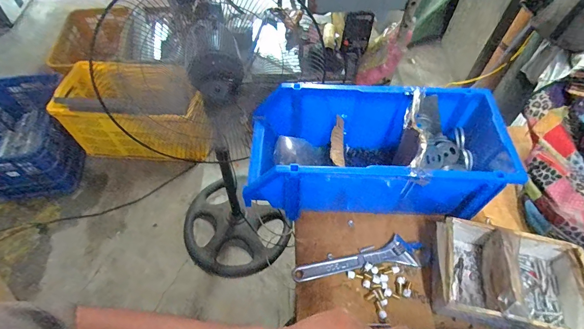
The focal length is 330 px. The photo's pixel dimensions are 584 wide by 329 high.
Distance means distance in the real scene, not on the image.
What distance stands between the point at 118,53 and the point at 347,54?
1.196 m

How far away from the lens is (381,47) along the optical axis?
1.640 m

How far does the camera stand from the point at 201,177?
5.400 ft

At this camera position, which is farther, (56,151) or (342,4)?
(342,4)

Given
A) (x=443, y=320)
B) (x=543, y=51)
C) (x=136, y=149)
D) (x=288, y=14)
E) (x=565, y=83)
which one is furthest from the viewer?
(x=288, y=14)

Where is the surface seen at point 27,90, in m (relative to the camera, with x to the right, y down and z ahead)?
(-1.287, -0.359, 1.605)

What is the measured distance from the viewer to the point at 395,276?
58.3 centimetres

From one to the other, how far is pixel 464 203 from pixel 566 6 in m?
0.941

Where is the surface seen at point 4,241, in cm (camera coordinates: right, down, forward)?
(-123.1, 32.9, 141.5)

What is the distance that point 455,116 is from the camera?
658 millimetres

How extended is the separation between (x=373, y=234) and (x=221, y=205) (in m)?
0.988

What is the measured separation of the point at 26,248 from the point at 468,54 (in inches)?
93.28

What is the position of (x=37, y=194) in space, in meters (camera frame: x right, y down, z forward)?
(-1.224, 0.143, 1.588)

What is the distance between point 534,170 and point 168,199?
4.712 ft

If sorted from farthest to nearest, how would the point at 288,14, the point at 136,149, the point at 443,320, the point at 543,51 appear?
1. the point at 288,14
2. the point at 136,149
3. the point at 543,51
4. the point at 443,320

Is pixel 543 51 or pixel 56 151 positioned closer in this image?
pixel 543 51

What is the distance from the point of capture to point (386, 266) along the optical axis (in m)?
0.592

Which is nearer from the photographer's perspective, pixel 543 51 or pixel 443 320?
pixel 443 320

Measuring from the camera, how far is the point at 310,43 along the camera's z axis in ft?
5.601

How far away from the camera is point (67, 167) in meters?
1.605

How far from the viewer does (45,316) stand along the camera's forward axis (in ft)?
0.965

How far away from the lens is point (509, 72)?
147.1cm

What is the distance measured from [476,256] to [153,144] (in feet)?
5.307
